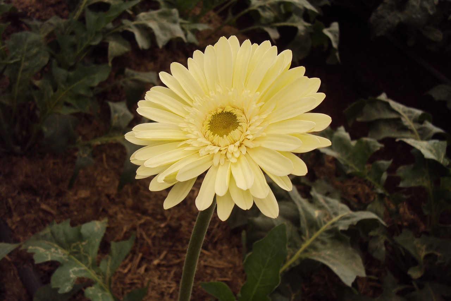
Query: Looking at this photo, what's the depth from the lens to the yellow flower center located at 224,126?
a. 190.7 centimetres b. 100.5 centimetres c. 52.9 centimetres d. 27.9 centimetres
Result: d
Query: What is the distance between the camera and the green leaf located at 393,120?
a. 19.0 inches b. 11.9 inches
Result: a
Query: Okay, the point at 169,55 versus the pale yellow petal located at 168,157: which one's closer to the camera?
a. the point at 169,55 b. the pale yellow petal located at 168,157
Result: b
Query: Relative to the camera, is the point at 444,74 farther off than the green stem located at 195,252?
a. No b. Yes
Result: b
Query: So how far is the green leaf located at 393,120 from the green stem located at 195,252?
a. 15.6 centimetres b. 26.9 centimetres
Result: b
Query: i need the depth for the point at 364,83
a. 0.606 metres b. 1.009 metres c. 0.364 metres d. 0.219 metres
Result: a
